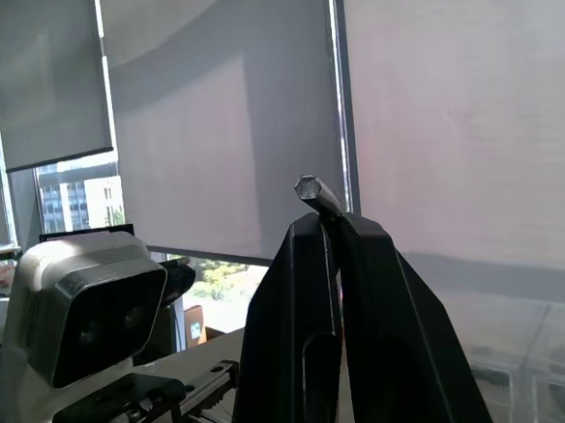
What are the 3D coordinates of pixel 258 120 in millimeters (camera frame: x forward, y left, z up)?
(891, 54, 212)

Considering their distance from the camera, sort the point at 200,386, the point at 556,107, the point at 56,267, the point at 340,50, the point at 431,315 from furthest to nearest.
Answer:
1. the point at 340,50
2. the point at 556,107
3. the point at 200,386
4. the point at 56,267
5. the point at 431,315

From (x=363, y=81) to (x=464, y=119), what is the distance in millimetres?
199

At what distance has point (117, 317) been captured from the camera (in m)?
0.135

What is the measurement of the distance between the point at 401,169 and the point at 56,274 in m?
0.651

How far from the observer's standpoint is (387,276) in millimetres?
69

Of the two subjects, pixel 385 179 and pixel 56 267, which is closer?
pixel 56 267

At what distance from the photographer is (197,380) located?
0.178 m

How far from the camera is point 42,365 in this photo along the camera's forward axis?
0.121 m

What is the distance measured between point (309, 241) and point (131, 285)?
85 mm

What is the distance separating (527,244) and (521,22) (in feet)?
1.041

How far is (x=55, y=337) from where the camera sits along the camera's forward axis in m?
0.118

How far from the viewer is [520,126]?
556mm

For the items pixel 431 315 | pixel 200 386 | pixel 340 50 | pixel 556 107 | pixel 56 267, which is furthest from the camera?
pixel 340 50

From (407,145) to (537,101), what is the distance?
0.202m

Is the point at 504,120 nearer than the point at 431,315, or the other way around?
the point at 431,315

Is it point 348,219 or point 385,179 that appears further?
point 385,179

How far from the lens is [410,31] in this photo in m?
0.632

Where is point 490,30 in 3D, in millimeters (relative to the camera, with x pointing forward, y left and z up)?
(546, -301, 262)

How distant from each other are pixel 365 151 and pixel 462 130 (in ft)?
0.586

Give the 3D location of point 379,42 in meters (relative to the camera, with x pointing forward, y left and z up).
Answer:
(0.674, -0.173, 0.299)

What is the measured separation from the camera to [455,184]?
0.634m

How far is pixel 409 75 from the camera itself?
2.130 ft
